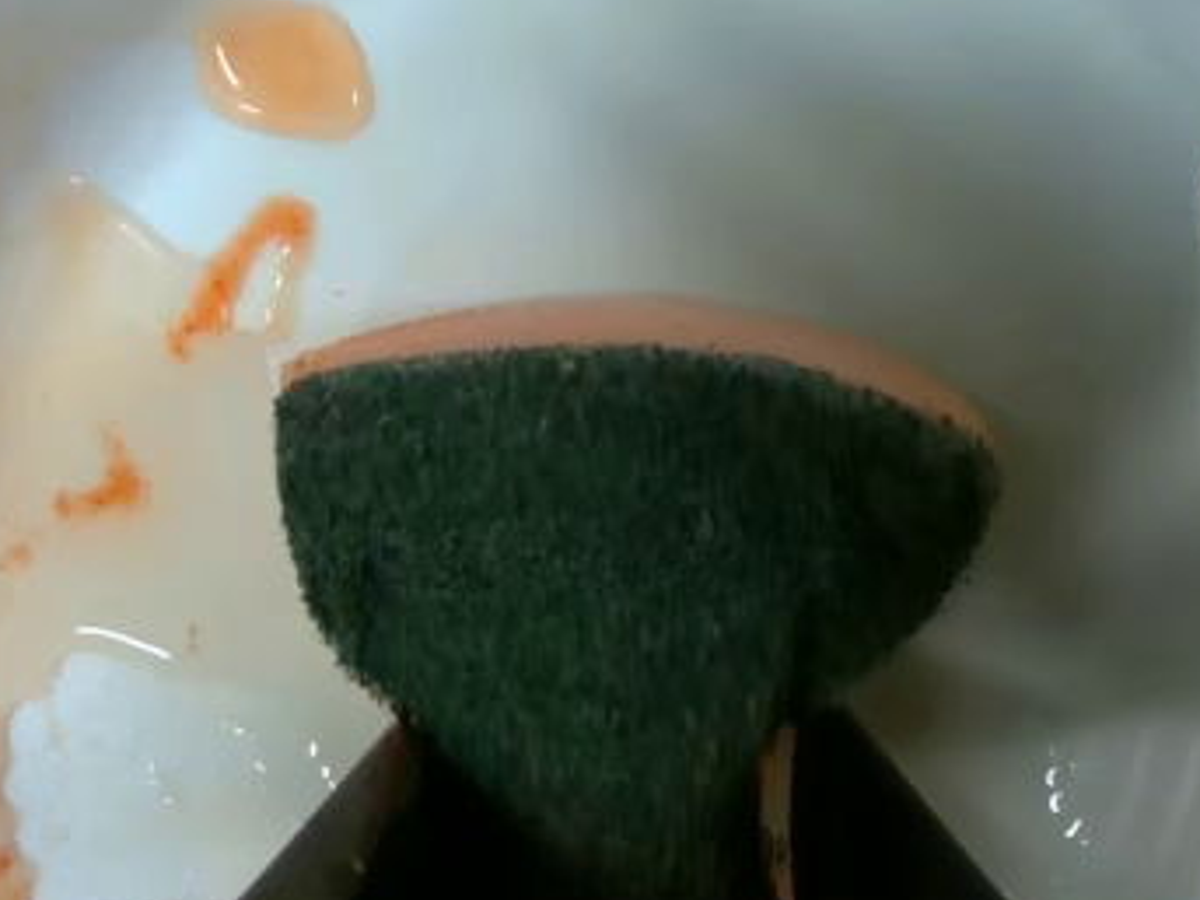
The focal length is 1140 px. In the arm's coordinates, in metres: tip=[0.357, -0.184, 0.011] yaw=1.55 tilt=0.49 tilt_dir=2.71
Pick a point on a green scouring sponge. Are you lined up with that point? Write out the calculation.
Green scouring sponge: at (641, 502)
Where the gripper would land: (620, 756)
Gap right in the picture ≈ -0.001 m
Gap up in the picture ≈ 0.023 m
Picture right, in the arm's axes = (cos(yaw), sin(yaw)) = (cos(1.55), sin(1.55)) = (0.021, 1.000)
Picture up, in the arm's axes = (-sin(yaw), cos(yaw)) = (-1.000, 0.021)
Move = gap right · picture right + gap up · picture up = -0.001 · (0.021, 1.000) + 0.023 · (-1.000, 0.021) = (-0.023, -0.001) m
New position = tip + move = (0.357, -0.184) + (-0.023, -0.001) = (0.334, -0.185) m
Length of the move = √((-0.023)² + (-0.001)²) = 0.023 m
Lined up (within 0.02 m)? 0.023 ≥ 0.02, so no
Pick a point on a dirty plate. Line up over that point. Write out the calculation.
Dirty plate: at (914, 33)
Where the gripper would land: (620, 756)
Gap right in the picture ≈ 0.034 m
Gap up in the picture ≈ 0.068 m
Picture right, in the arm's axes = (cos(yaw), sin(yaw)) = (cos(1.55), sin(1.55)) = (0.021, 1.000)
Picture up, in the arm's axes = (-sin(yaw), cos(yaw)) = (-1.000, 0.021)
Move = gap right · picture right + gap up · picture up = 0.034 · (0.021, 1.000) + 0.068 · (-1.000, 0.021) = (-0.067, 0.035) m
New position = tip + move = (0.357, -0.184) + (-0.067, 0.035) = (0.290, -0.149) m
Length of the move = √((-0.067)² + 0.035²) = 0.076 m
Lined up before the move (within 0.02 m)? 0.076 ≥ 0.02, so no
